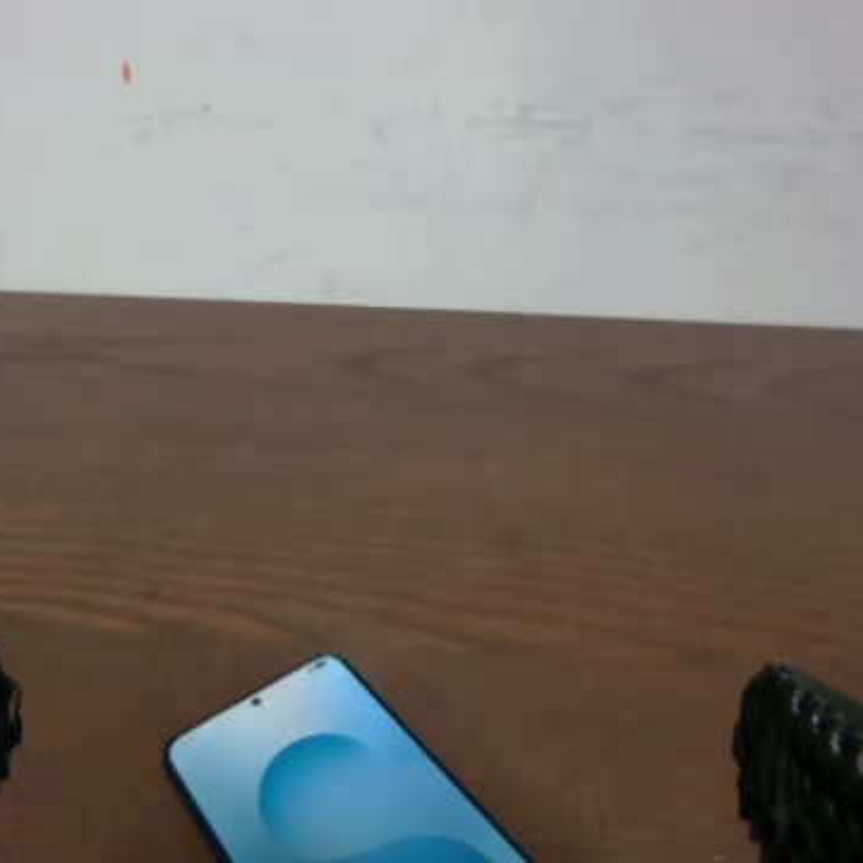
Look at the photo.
I want to touch the phone. How should I move, in my own frame? [millimeters] A rough figure will do. Answer in JSON. Count right and down and forward as positive.
=> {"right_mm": -21, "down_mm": 142, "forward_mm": 108}
